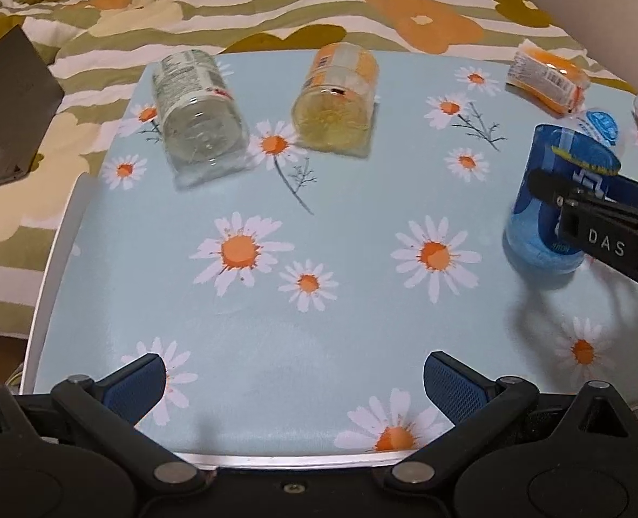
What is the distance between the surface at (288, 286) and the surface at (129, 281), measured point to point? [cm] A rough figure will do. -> 11 centimeters.
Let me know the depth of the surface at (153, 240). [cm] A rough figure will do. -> 27 centimeters.
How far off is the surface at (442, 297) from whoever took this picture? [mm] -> 254 millimeters.
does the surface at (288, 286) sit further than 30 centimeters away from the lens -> No.
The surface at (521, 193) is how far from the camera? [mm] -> 248 millimeters.
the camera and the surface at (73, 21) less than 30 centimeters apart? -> No.
